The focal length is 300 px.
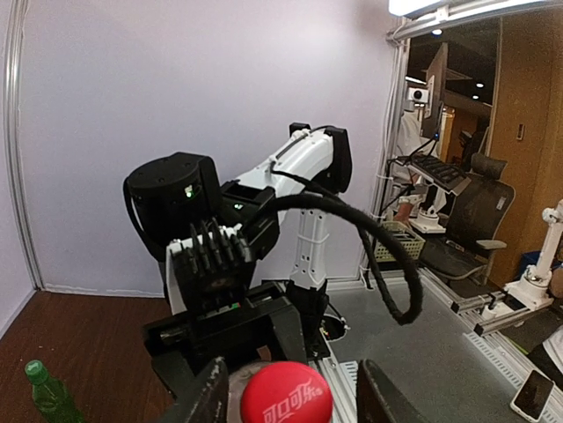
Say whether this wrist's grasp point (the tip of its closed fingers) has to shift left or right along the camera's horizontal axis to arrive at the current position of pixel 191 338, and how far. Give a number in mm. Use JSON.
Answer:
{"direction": "left", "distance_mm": 60}

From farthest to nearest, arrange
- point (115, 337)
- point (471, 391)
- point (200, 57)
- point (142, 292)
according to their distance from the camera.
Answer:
point (142, 292), point (200, 57), point (115, 337), point (471, 391)

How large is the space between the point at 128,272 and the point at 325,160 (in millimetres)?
622

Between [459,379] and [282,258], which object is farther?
[282,258]

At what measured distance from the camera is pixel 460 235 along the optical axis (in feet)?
6.383

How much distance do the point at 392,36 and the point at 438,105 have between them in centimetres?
21.8

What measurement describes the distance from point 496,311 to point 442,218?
1462 mm

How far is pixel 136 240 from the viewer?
2.308 feet

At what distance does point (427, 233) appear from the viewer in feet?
4.236

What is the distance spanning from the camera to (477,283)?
169.2cm

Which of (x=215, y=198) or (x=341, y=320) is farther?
(x=341, y=320)

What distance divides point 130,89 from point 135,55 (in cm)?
8.4

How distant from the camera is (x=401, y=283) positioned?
891mm

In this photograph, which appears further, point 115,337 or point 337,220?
point 337,220

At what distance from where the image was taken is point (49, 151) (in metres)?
0.571

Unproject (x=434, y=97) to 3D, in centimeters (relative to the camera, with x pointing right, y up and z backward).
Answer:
(36.4, 30.8, -64.0)

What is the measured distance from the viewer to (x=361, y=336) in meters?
0.651

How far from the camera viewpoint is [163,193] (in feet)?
0.612

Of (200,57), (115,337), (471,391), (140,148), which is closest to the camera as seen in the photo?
(471,391)

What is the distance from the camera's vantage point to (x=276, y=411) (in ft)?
0.247

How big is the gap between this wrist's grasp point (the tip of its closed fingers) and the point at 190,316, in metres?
0.100

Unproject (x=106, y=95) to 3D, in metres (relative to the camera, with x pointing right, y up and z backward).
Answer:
(-0.435, 0.295, -0.568)

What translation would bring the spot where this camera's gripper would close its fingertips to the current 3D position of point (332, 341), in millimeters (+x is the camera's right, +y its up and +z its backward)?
(96, -221, -536)

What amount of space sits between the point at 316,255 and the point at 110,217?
0.530m

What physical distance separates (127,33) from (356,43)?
56.5 centimetres

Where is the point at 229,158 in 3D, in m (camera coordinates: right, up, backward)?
(-0.144, 0.149, -0.690)

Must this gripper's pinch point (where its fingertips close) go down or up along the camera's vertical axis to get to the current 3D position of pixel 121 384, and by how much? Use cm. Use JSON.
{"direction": "down", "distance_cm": 25.5}
